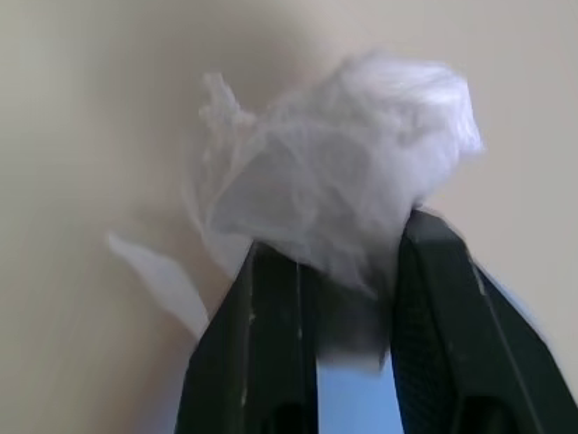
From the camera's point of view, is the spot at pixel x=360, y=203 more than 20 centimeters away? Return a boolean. False
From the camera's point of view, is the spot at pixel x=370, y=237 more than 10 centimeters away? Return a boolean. False
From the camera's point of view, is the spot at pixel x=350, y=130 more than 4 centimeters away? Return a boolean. True
